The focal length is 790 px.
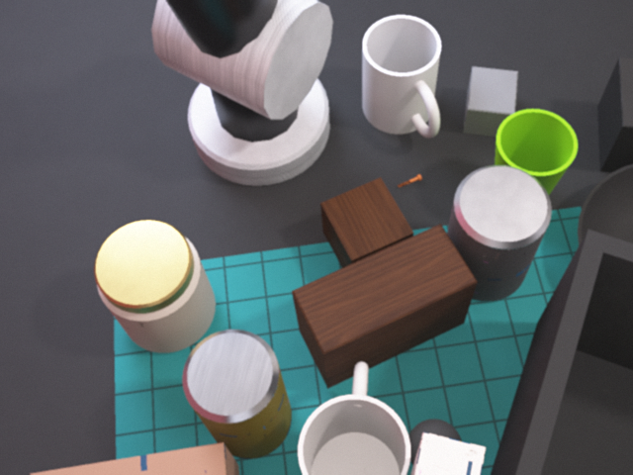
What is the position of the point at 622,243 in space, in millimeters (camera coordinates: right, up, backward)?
(200, -4, -513)

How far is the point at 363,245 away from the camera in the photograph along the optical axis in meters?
0.652

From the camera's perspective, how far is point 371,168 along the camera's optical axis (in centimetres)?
75.2

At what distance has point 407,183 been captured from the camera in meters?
0.739

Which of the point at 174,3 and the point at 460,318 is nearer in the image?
the point at 174,3

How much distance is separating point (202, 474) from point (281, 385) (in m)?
0.081

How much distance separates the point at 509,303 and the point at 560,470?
144mm

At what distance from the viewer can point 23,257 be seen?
0.727 metres

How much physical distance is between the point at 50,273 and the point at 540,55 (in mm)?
524

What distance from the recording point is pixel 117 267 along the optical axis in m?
0.603

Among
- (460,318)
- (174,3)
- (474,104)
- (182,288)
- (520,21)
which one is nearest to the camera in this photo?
(174,3)

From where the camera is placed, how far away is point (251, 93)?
624 mm

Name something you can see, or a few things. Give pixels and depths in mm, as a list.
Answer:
- block [363,222]: 663 mm
- jar [154,286]: 594 mm

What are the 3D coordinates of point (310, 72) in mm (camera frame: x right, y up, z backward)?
(-5, 140, -673)

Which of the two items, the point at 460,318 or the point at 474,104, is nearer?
the point at 460,318

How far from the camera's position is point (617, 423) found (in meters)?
0.625

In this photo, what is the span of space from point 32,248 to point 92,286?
72 mm

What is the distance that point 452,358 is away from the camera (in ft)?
2.163
